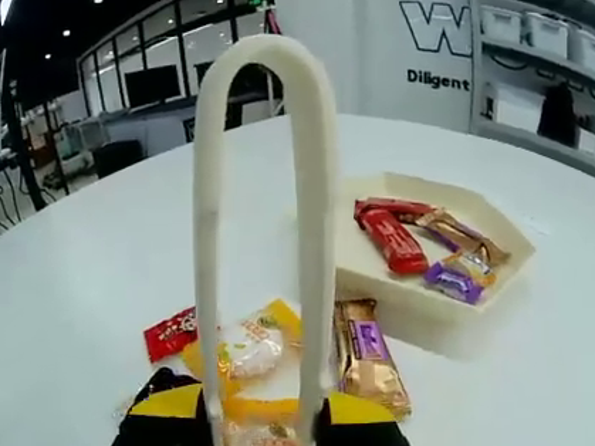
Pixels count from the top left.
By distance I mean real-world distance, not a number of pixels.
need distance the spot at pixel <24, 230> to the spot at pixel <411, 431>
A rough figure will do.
0.6 m
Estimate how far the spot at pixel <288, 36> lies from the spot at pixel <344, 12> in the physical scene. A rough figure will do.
0.5 m
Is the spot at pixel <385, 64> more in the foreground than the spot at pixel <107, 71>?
yep
